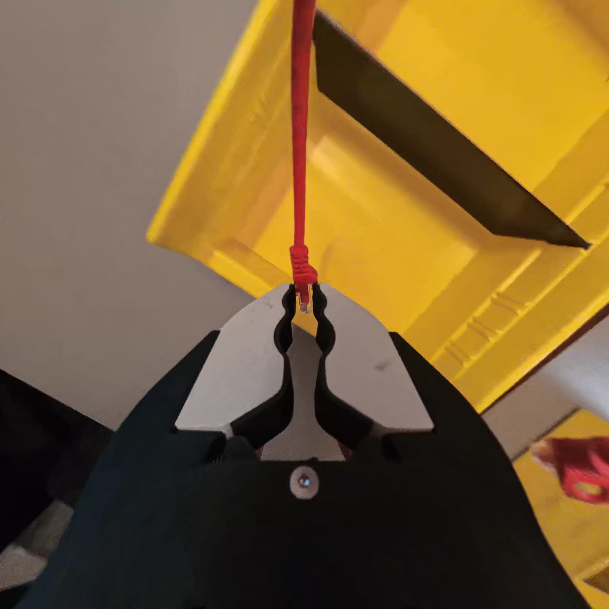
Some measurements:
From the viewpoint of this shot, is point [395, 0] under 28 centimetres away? Yep
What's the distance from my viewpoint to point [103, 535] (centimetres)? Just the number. 4.5
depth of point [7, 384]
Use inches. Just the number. 13.1
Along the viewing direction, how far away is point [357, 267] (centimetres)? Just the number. 23.0
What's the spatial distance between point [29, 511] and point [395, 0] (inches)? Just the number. 29.0
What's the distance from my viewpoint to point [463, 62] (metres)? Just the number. 0.183
